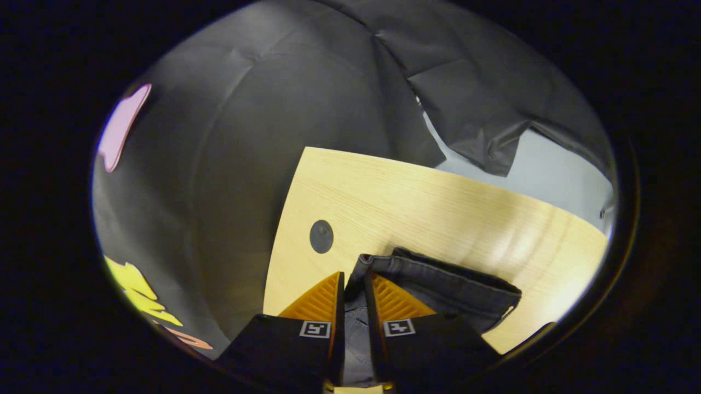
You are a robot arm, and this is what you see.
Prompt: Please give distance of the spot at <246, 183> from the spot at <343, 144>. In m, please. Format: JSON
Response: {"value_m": 0.224}

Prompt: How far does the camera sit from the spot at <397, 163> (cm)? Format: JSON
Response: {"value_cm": 19.7}

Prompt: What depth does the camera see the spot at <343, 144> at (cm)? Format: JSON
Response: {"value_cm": 37.0}

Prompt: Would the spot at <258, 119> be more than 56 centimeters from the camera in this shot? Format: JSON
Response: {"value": false}

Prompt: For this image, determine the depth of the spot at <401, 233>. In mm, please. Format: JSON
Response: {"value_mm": 182}

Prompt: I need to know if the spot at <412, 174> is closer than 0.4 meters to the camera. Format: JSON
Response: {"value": true}

